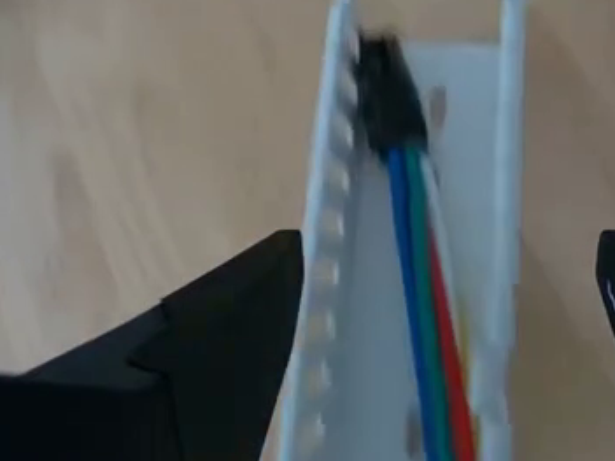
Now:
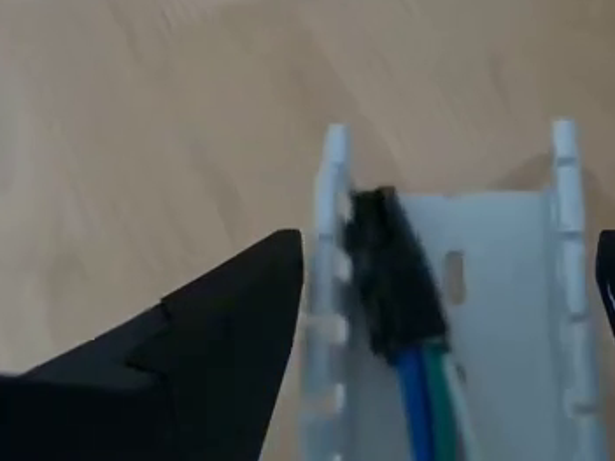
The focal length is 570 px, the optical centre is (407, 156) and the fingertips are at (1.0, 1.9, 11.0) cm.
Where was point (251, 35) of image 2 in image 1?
out of view
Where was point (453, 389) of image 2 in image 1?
[429, 184]
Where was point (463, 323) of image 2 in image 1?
[441, 143]
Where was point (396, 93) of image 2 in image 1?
out of view
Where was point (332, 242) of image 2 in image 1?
[339, 63]
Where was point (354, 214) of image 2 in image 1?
[360, 51]
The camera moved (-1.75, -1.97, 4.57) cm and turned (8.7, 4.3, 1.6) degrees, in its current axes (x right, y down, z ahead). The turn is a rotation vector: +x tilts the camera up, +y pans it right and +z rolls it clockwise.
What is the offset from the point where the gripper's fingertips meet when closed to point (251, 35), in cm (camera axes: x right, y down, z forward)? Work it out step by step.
Match in image 1: out of view, so can't triangulate
Depth by eye ≈ 18.3 cm
Right of the camera = (x − centre x) × depth ÷ focal length = (251 − 407) × 18.3 ÷ 570 = -5.0 cm
Down from the camera = (y − centre y) × depth ÷ focal length = (35 − 156) × 18.3 ÷ 570 = -3.9 cm
From the fingertips = (right, down, depth) − fingertips = (-5.0, -3.9, 18.3) − (1.0, 1.9, 11.0) = (-6.0, -5.8, 7.3) cm
Between the fingers? no
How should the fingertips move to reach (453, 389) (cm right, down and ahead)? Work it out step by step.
Match in image 1: (429, 184)
Lens distortion: small
Corrected for the turn = (429, 184) rotated by (-8.7, -4.3, -1.6) degrees = (388, 272)
Shift in y = 272 − 389 = -117 px
Pixels from centre = 272 − 156 = 116 px
Depth = (focal length × move down − pixels from centre × move ahead) ÷ shift = (570 × (-1.97) − 116 × 4.57) ÷ (-117) = (-1122.9 − 530.12) ÷ (-117) = -1653.02 ÷ (-117) = 14.1 cm
Right of the camera = (x − centre x) × depth ÷ focal length = (453 − 407) × 14.1 ÷ 570 = 1.1 cm
Down from the camera = (y − centre y) × depth ÷ focal length = (389 − 156) × 14.1 ÷ 570 = 5.8 cm
From the fingertips = (right, down, depth) − fingertips = (1.1, 5.8, 14.1) − (1.0, 1.9, 11.0) = (0.1, 3.9, 3.1) cm
Between the fingers? no
